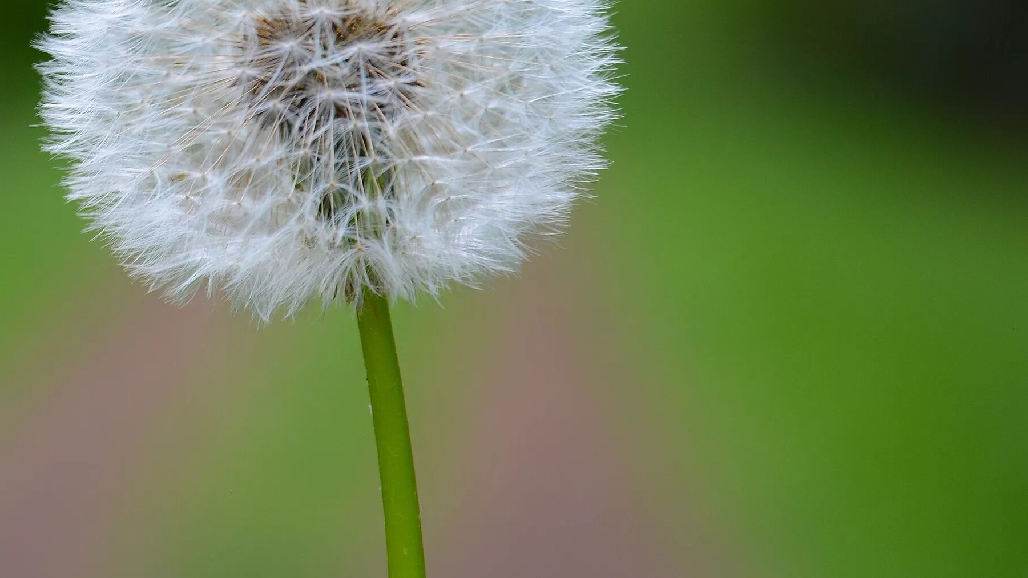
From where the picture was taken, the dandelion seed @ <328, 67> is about 12.5 cm away.
